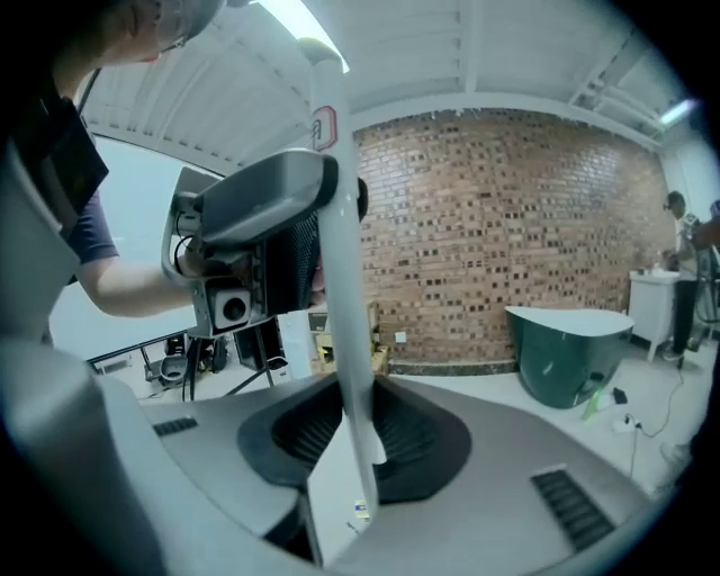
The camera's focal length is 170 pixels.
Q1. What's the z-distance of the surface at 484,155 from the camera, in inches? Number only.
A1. 41.4

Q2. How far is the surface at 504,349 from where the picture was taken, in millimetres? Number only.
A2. 1186

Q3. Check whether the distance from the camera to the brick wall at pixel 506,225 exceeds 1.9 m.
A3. nope

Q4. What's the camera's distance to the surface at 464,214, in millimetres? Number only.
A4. 1199

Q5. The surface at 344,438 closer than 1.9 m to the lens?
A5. yep

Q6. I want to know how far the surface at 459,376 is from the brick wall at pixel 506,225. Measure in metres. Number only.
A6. 1.389

